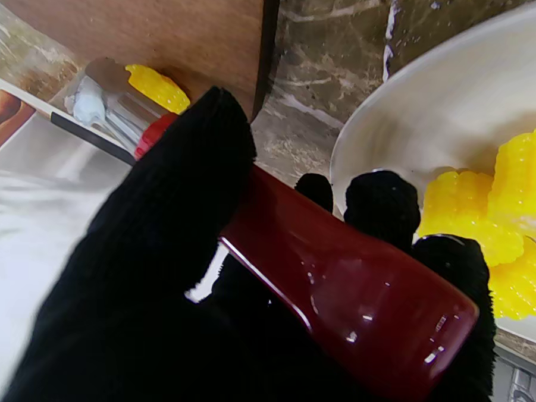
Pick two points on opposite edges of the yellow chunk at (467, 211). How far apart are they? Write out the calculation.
Actual size ≈ 4.9 cm
Opposite edges: (425, 193), (520, 234)
Size in the image = √((520 - 425)² + (234 - 193)²) = 103 px
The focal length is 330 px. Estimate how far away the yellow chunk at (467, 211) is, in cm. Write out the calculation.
Depth = focal length × actual size / size in the image = 330 × 4.9 / 103 = 15.7 cm
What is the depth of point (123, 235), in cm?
6.1
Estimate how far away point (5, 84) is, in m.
0.543
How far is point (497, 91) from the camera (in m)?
0.124
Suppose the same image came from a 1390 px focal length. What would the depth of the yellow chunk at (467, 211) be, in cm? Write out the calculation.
Depth = focal length × actual size / size in the image = 1390 × 4.9 / 103 = 66.1 cm
